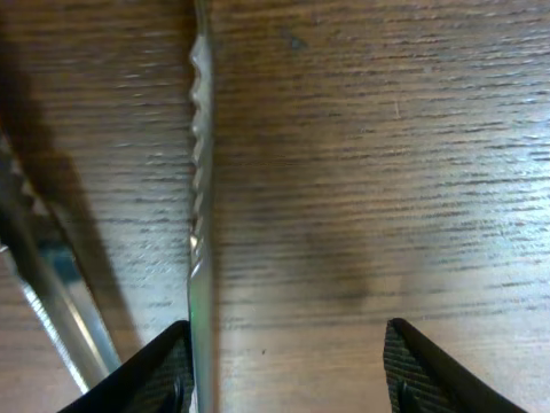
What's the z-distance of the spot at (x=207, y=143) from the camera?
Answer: I'd say 0.074m.
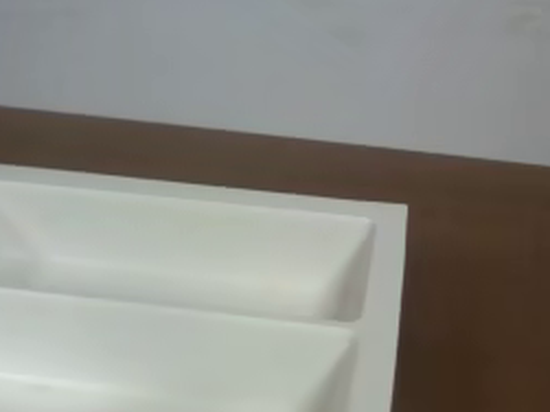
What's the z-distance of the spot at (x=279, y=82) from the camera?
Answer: I'd say 0.623m.
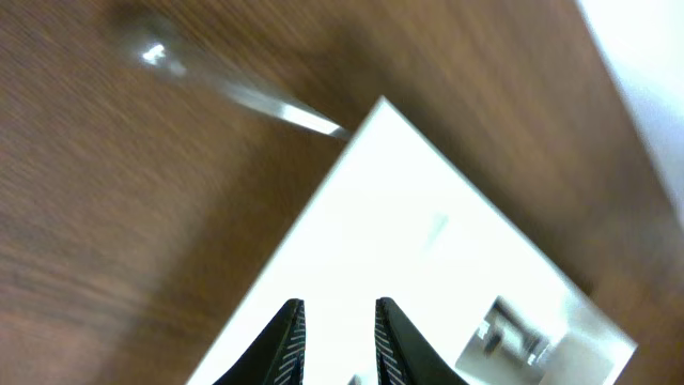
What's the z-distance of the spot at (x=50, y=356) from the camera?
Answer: I'd say 0.195m.
